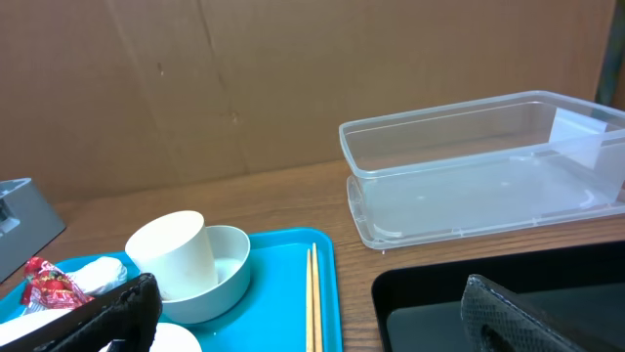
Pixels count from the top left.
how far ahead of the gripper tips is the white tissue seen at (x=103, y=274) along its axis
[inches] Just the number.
8.6
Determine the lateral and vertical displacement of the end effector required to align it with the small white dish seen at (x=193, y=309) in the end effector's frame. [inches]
left: 4.4 / down: 6.7
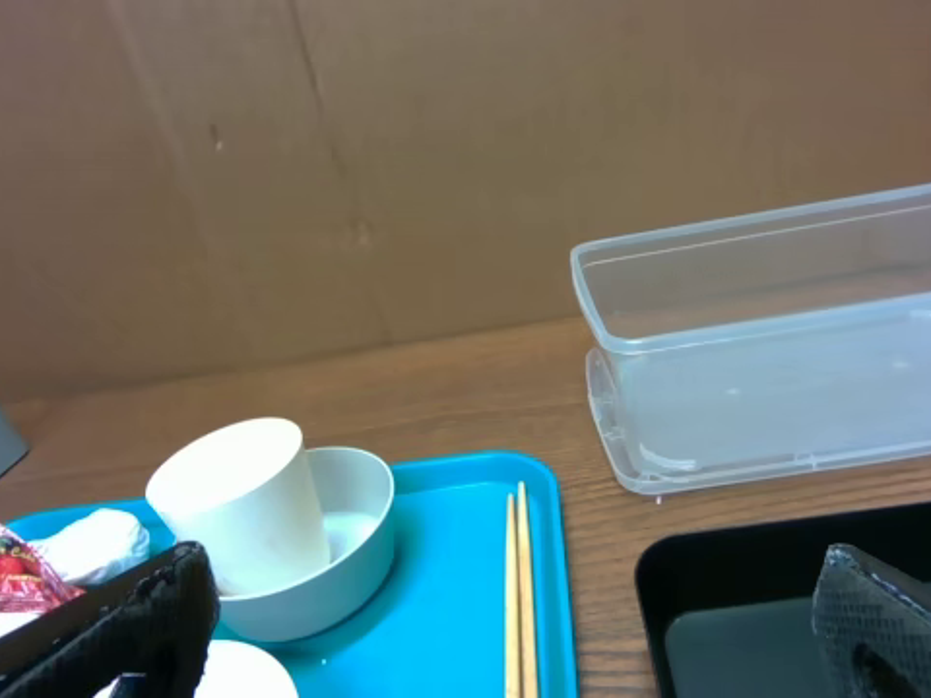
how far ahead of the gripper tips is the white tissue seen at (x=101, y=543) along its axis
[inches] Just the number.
8.6
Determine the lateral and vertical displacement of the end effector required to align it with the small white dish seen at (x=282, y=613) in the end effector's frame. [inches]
left: 4.4 / down: 6.7
